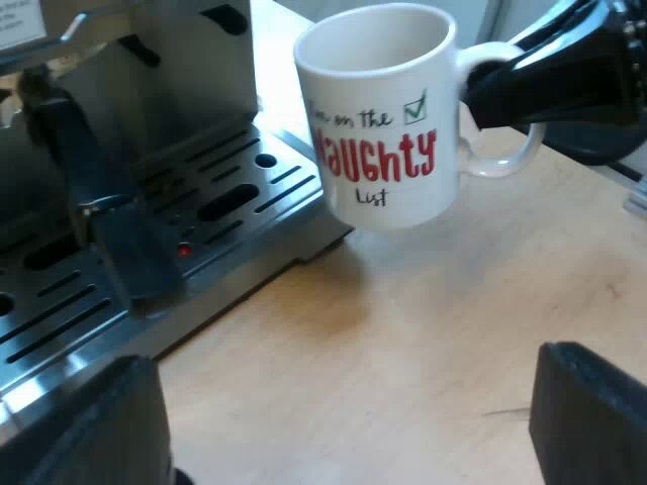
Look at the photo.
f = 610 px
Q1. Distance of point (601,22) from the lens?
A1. Its depth is about 26.0 centimetres.

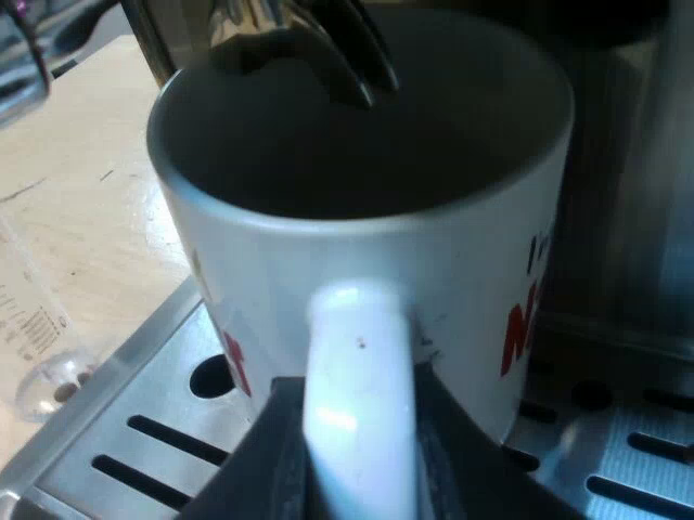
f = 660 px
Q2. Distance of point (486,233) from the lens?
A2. Its depth is about 11.3 centimetres.

